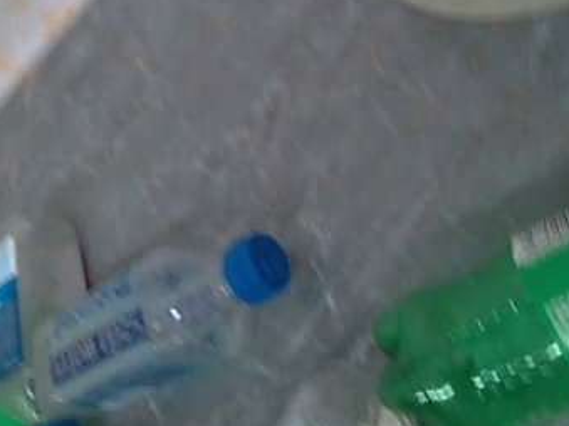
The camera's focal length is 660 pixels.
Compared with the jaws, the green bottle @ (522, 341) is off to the right.
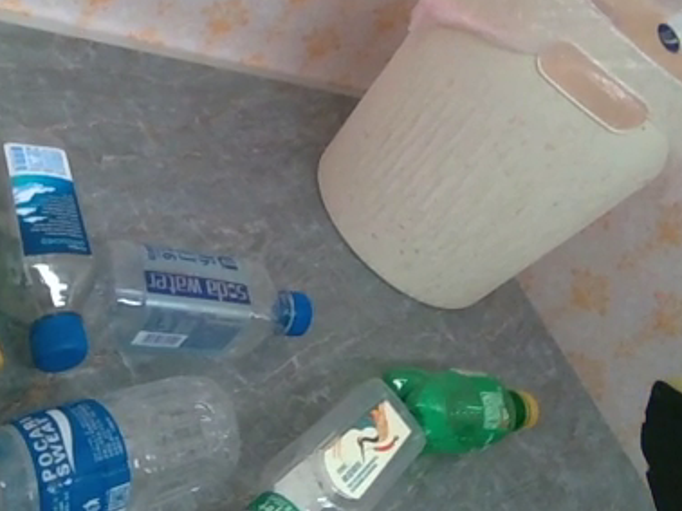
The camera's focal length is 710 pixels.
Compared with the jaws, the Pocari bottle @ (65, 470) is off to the left.
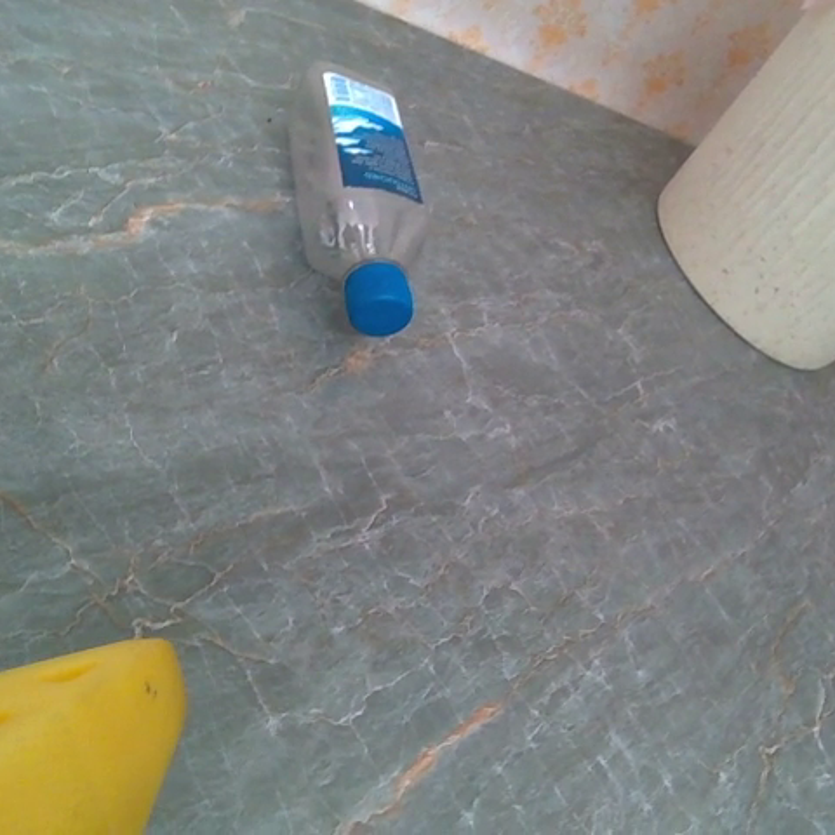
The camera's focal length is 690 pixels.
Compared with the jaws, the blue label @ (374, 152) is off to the left.
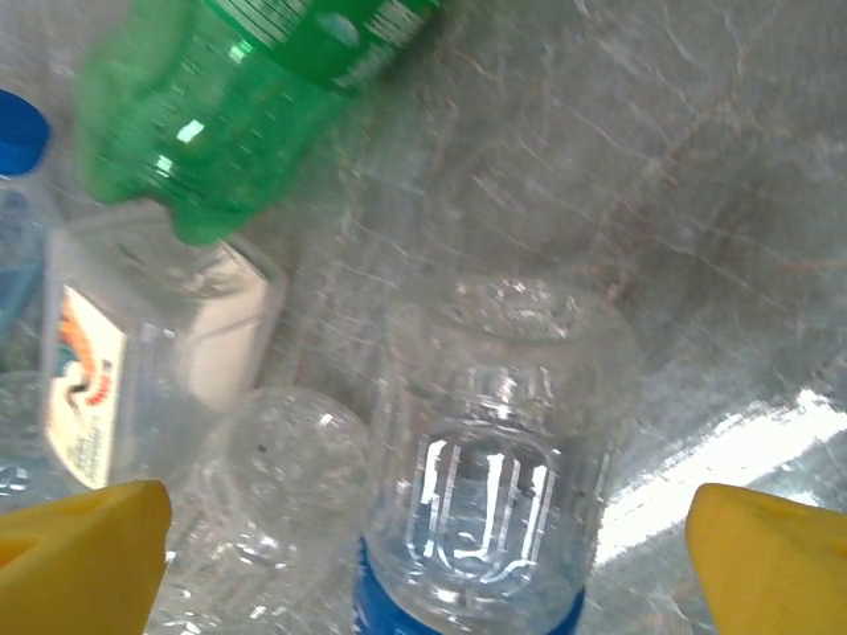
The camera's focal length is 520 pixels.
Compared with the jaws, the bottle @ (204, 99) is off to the left.
